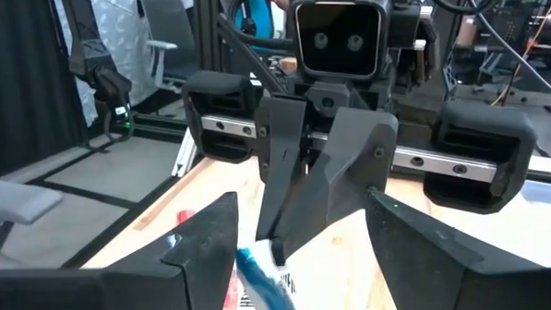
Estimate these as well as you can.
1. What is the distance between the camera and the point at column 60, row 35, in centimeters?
203
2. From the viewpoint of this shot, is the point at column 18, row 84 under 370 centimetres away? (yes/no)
Yes
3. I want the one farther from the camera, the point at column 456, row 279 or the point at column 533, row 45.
point at column 533, row 45
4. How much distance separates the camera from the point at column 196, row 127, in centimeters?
20
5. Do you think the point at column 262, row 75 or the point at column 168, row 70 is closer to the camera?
point at column 262, row 75
